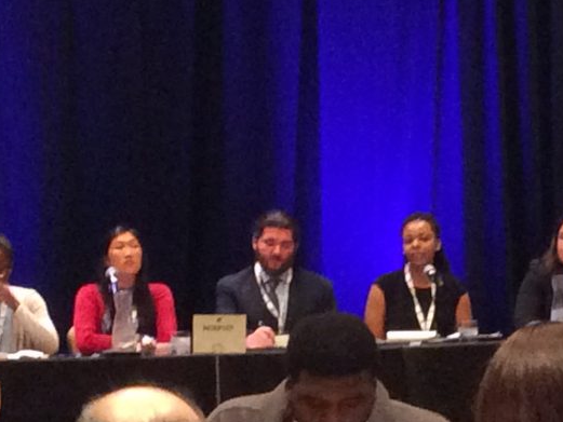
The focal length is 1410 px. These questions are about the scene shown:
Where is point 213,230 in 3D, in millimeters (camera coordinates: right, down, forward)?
(-414, 119, 8648)

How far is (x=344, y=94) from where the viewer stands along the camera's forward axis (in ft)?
28.8

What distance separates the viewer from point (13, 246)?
8533 mm

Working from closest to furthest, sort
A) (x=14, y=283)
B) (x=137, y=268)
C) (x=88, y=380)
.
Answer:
(x=88, y=380)
(x=137, y=268)
(x=14, y=283)

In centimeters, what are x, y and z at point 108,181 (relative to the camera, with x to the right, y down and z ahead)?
(-104, -18, 861)

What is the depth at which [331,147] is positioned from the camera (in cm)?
877

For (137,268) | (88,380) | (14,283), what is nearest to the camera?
(88,380)

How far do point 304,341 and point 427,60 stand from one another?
5789mm

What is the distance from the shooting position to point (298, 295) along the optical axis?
23.0 ft

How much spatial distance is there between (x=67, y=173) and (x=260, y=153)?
3.84 feet

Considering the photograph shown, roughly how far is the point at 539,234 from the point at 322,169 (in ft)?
4.60

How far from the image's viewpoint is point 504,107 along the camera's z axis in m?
8.34

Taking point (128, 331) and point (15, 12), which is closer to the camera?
point (128, 331)

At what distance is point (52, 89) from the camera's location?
8570 millimetres

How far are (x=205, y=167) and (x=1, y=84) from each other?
1.31 metres

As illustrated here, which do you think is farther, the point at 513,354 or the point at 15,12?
the point at 15,12

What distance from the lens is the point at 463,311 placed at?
7282 millimetres

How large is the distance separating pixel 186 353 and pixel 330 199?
2824mm

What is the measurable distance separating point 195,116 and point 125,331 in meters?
2.38

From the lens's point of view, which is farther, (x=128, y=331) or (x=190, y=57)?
(x=190, y=57)

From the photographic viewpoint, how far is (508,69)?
8.38 metres

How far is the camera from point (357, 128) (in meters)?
8.79

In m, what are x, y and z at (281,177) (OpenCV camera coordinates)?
(0.00, -0.21, 8.72)
